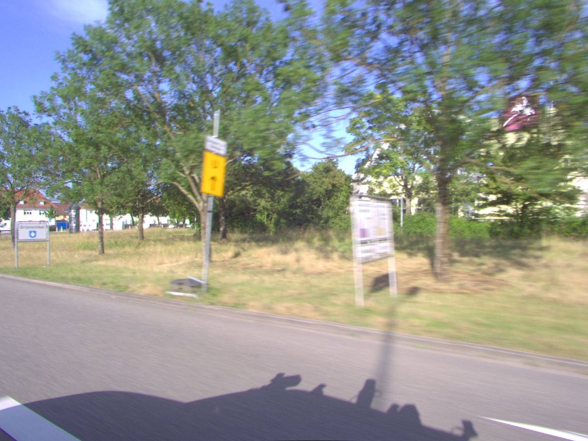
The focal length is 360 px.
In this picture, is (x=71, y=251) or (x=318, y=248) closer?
(x=318, y=248)

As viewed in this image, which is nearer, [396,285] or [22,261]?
[396,285]

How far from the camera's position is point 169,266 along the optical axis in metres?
14.0

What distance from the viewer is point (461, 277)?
9859 mm

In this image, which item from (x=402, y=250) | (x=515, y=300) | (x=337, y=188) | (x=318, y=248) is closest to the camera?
(x=515, y=300)

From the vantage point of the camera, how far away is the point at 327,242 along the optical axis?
67.7 ft

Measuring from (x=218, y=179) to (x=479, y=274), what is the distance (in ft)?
24.7

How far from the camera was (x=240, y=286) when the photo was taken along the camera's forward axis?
8.93m

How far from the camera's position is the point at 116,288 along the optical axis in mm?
8839

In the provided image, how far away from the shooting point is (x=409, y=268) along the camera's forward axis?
38.9 feet

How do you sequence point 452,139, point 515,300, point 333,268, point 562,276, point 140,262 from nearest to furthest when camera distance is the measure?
point 515,300 → point 452,139 → point 562,276 → point 333,268 → point 140,262

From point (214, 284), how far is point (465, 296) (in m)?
5.69

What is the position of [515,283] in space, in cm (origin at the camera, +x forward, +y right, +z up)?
(849, 538, -147)

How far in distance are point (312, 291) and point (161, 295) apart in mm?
3305

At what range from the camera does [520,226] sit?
23731mm

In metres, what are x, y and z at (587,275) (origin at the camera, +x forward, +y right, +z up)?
(8.23, 6.95, -1.25)

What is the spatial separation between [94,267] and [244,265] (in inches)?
197

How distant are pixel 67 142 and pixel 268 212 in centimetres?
2275

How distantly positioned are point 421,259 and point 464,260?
5.26ft

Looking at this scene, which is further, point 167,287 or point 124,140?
point 124,140

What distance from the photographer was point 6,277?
1174 centimetres

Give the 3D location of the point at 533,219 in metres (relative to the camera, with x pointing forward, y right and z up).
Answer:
(23.45, 16.02, 0.07)

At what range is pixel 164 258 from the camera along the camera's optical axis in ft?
51.6
